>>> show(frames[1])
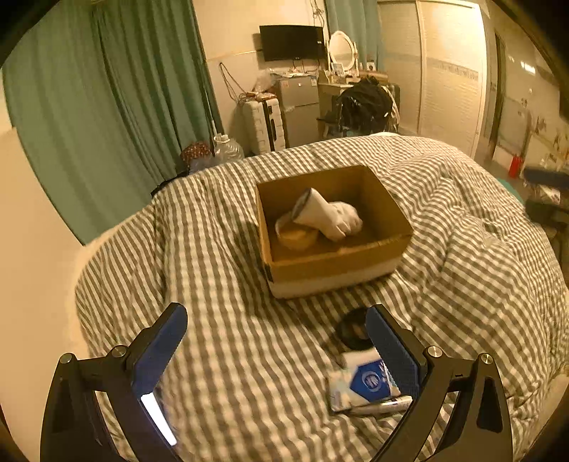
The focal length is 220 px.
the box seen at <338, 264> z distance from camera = 27.5 centimeters
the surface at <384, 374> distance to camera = 21.0 centimeters
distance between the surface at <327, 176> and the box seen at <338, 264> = 19.2 centimeters
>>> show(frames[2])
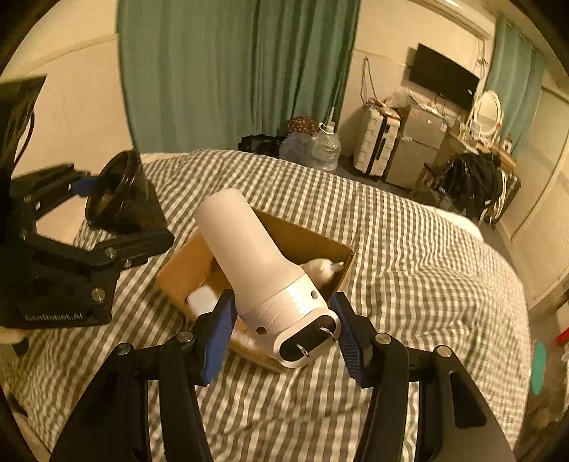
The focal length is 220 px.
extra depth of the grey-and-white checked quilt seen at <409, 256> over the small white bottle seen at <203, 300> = 8.9 centimeters
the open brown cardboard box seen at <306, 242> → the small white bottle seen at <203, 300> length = 19.2 centimeters
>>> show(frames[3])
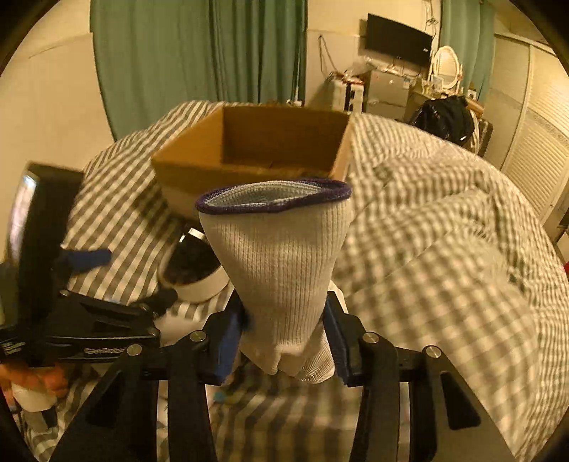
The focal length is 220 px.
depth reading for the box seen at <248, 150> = 37.2 centimeters
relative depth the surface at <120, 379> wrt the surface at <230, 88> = -179.1 centimeters
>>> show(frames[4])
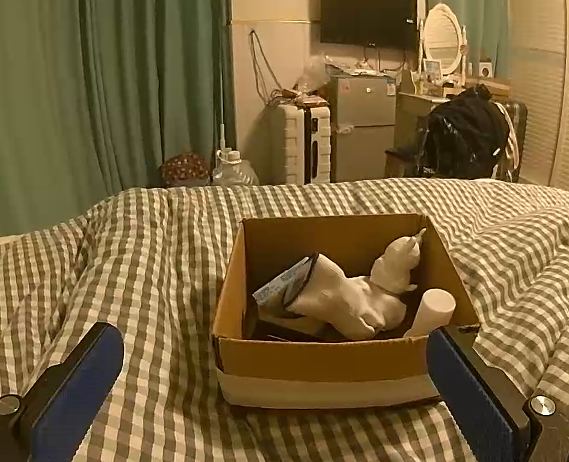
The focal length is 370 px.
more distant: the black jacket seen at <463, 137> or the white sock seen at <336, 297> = the black jacket
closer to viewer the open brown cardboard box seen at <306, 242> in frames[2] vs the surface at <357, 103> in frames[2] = the open brown cardboard box seen at <306, 242> in frames[2]
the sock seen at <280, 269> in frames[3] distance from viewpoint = 7.9 centimeters
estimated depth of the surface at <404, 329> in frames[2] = 30.3 centimeters
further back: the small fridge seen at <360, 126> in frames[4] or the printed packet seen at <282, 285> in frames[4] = the small fridge
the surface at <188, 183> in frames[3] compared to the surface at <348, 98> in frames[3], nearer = the surface at <188, 183> in frames[3]
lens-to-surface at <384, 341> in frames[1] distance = 8.4 centimeters
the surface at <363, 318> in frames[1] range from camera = 27.0 centimeters
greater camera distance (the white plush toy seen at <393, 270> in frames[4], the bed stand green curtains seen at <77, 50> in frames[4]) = the bed stand green curtains
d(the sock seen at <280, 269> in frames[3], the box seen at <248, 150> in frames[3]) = 34.6 centimeters
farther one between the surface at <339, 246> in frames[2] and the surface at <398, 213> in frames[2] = the surface at <398, 213> in frames[2]
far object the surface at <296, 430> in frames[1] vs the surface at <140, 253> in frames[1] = the surface at <140, 253> in frames[1]
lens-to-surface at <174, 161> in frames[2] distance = 56.3 centimeters
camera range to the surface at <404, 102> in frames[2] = 145.3 centimeters
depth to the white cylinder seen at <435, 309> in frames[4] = 29.3 centimeters
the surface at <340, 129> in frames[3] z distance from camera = 29.8 centimeters
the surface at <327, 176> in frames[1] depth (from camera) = 39.0 centimeters
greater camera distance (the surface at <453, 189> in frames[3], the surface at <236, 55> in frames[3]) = the surface at <236, 55> in frames[3]
